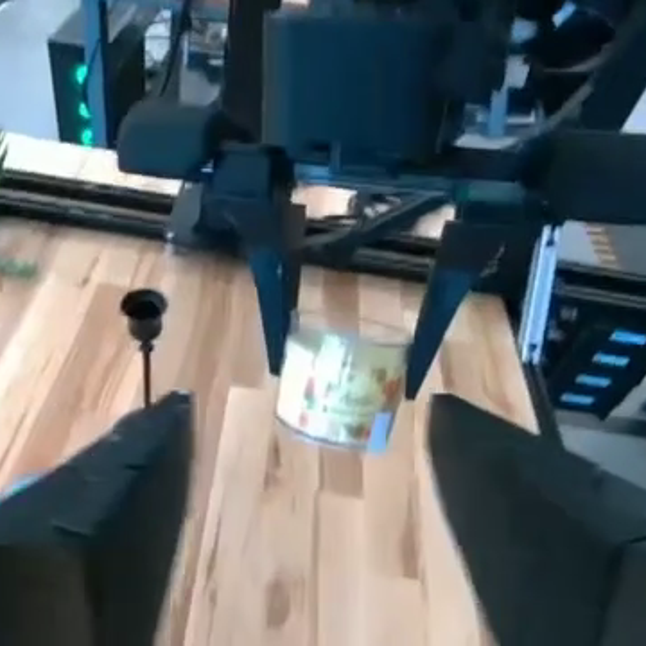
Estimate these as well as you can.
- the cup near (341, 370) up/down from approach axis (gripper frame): Down 0.03 metres
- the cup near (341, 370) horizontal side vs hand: Right
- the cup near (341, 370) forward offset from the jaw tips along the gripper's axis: 0.10 metres
